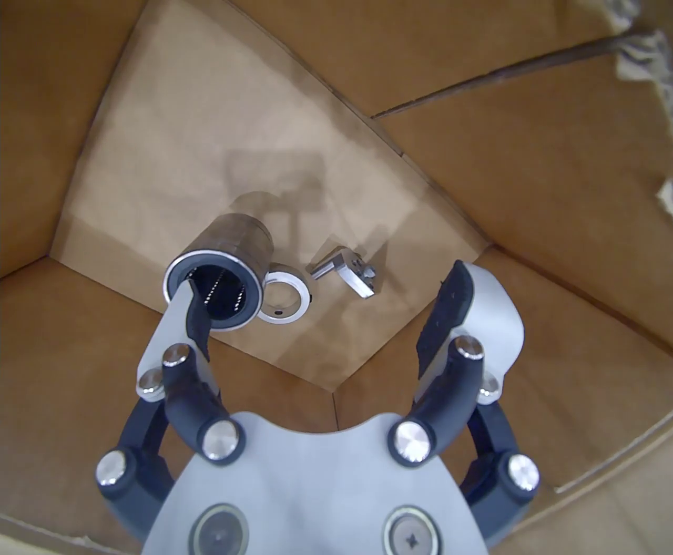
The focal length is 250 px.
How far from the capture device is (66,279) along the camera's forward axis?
18.2 cm

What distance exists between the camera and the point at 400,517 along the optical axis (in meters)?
0.046

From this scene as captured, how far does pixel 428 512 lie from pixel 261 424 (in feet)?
0.134

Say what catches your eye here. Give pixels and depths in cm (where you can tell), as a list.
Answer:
- small metal bracket [348,273]: 18.2 cm
- flat metal ring [287,300]
- metal cylinder [232,254]: 12.4 cm

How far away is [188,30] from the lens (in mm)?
135

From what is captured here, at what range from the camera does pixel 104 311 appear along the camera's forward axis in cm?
18.4

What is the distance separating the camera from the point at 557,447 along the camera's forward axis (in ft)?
0.366

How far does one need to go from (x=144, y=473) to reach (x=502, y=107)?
0.136 metres

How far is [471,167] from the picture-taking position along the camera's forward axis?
0.374 feet

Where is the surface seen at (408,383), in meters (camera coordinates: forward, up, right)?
(0.205, -0.096, 0.070)

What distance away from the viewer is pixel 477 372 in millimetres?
66

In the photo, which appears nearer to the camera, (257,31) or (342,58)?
(342,58)

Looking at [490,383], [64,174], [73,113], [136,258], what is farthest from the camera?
[136,258]

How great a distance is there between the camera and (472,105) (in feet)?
0.242

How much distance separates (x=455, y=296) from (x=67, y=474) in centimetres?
19.6

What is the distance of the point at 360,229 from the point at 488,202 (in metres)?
0.088

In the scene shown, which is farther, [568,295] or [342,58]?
[568,295]

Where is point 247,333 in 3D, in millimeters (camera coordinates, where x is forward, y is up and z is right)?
(231, -60, -71)
